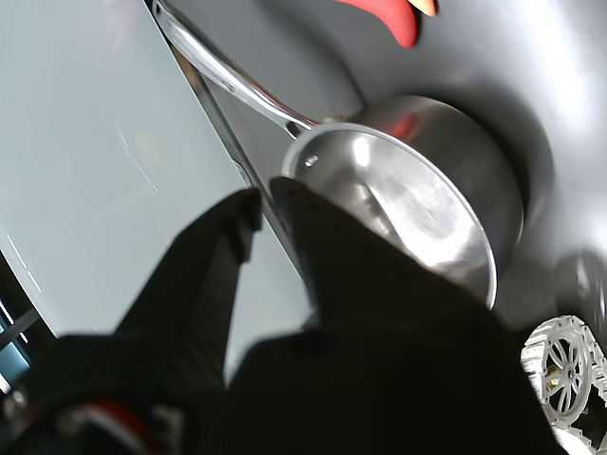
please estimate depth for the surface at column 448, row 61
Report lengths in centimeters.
28.7 centimeters

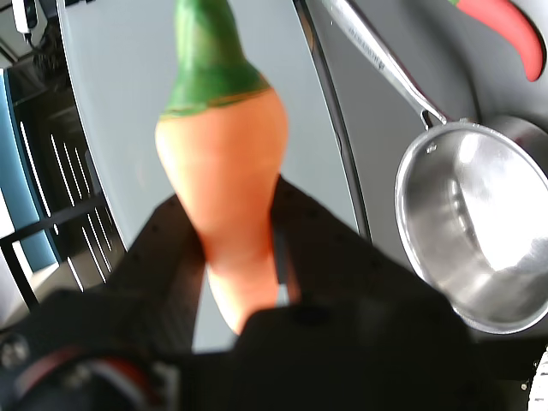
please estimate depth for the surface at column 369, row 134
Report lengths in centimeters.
53.3 centimeters

